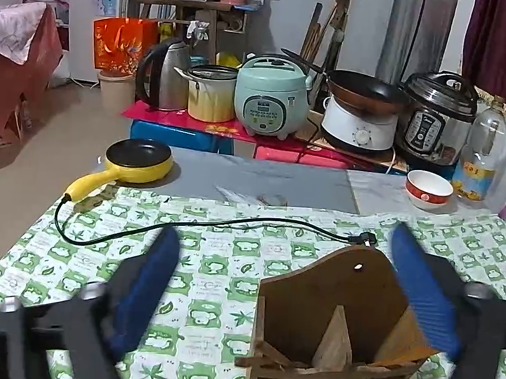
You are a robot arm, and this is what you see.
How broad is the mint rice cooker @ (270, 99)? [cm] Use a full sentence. The true width of the mint rice cooker @ (270, 99) is 20.6 centimeters.
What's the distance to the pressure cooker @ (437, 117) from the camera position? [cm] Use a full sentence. The depth of the pressure cooker @ (437, 117) is 83.3 centimeters.
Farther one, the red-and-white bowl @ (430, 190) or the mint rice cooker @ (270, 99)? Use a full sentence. In terms of distance to the camera, between the red-and-white bowl @ (430, 190) and the mint rice cooker @ (270, 99) the larger belongs to the mint rice cooker.
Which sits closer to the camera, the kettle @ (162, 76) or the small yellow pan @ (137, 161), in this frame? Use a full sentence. Comparing the kettle @ (162, 76) and the small yellow pan @ (137, 161), the smaller distance from the camera belongs to the small yellow pan.
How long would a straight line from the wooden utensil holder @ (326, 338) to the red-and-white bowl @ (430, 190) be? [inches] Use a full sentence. From the wooden utensil holder @ (326, 338) to the red-and-white bowl @ (430, 190) it is 20.4 inches.
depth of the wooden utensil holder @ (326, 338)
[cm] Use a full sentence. The estimated depth of the wooden utensil holder @ (326, 338) from the camera is 24.4 centimeters.
